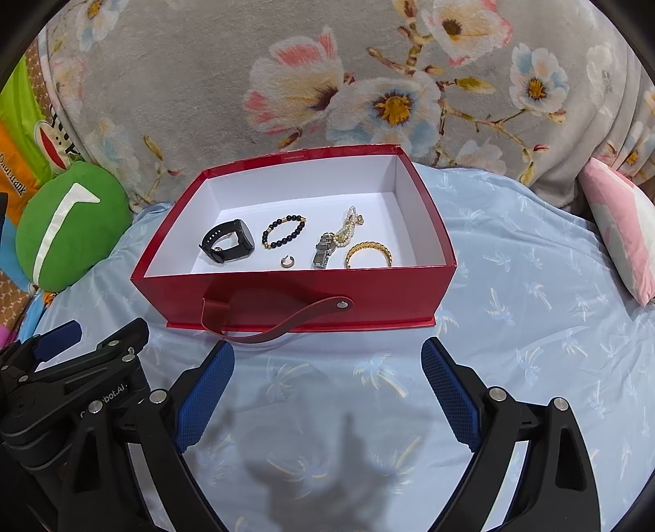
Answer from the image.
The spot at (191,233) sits 13.4 in from the camera.
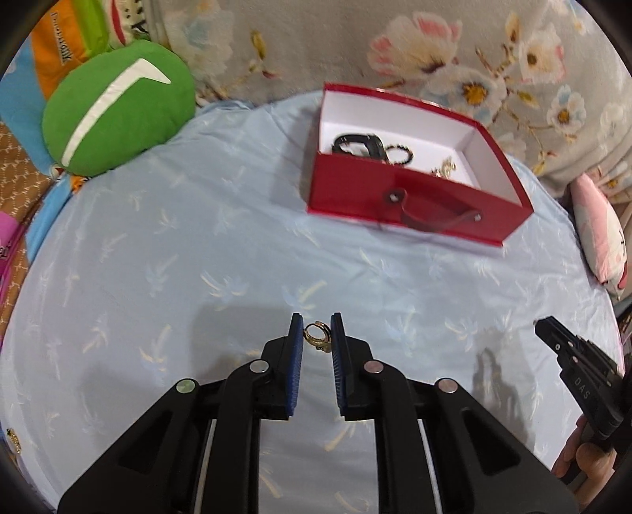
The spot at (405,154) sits 15.6 in from the camera.
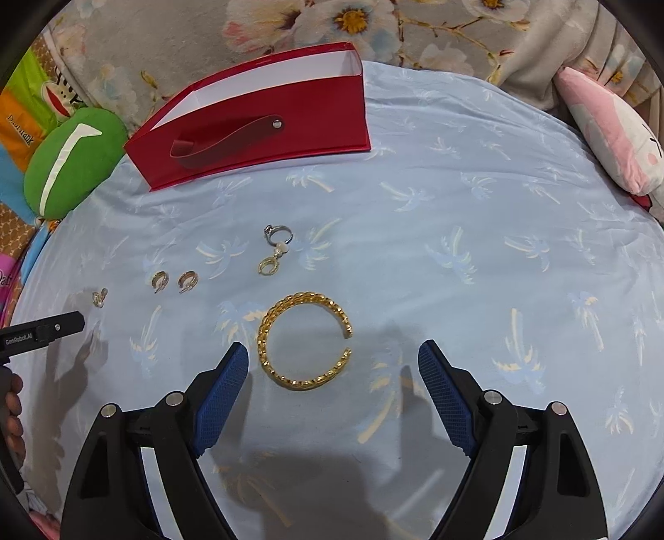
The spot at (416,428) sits 4.5 in from the camera.
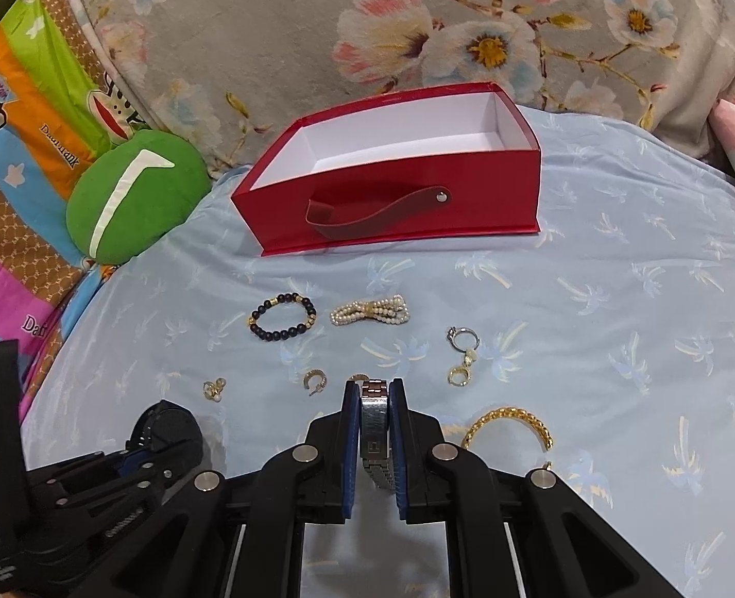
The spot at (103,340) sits 14.5 in from the camera.
